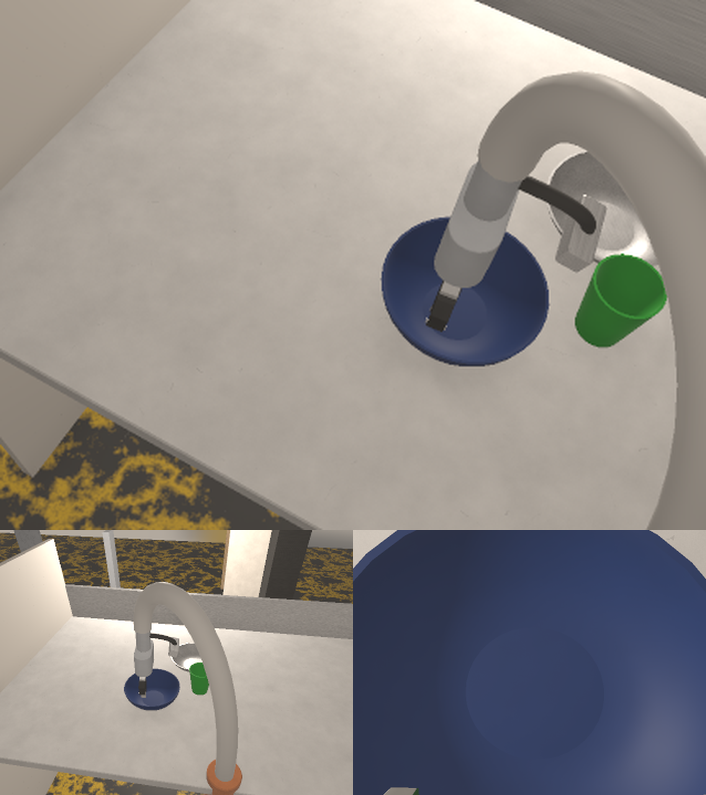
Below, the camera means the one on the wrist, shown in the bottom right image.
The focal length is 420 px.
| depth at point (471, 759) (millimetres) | 229 |
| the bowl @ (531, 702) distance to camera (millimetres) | 221 |
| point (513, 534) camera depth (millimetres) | 173 |
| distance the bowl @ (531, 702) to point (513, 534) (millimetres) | 89 |
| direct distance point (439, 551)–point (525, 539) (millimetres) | 35 |
